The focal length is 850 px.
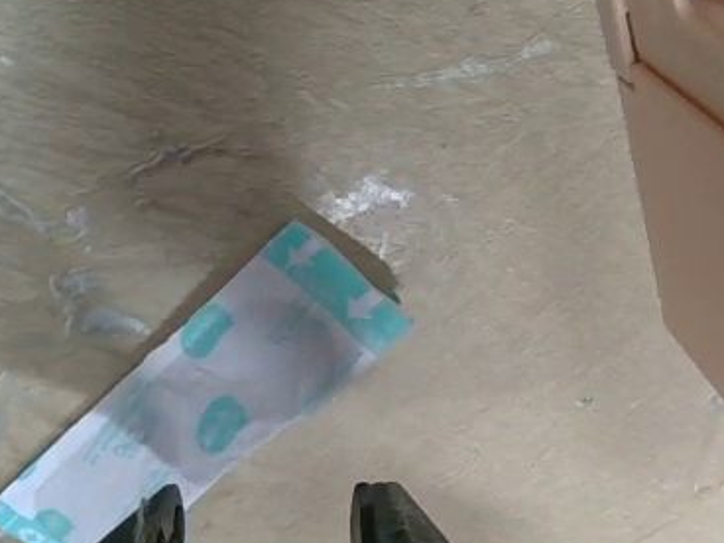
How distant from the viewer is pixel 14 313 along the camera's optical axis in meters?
0.13

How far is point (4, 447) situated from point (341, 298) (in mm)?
68

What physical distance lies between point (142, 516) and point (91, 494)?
4.4 cm

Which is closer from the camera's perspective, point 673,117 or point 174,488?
point 673,117

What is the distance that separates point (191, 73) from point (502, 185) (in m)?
0.05

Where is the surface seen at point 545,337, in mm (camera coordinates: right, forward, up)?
(36, 166, -13)

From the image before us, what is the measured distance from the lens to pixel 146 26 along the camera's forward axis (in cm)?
11.4

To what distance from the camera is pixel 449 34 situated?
4.94 inches

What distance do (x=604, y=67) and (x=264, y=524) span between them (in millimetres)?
114

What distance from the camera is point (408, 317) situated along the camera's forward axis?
0.15 m

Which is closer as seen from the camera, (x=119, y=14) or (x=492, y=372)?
(x=119, y=14)

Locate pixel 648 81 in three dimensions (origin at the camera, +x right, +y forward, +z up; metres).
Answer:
(0.040, 0.123, 0.026)

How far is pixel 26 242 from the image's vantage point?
0.13 metres

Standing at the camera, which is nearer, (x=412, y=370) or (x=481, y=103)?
(x=481, y=103)

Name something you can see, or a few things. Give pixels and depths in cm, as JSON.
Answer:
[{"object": "teal-printed plaster strip", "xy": [199, 394], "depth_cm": 15.3}]

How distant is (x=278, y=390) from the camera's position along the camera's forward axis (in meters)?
0.16

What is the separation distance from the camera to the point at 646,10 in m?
0.12

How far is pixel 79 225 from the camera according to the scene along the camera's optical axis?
12.8cm
